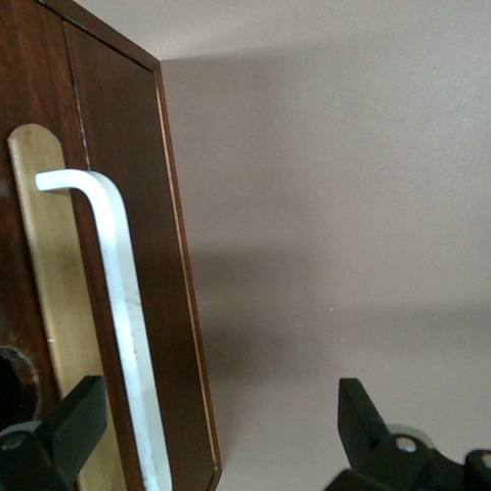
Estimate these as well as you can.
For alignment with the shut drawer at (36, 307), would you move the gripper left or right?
Left.

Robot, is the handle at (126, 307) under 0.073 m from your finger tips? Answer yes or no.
Yes.

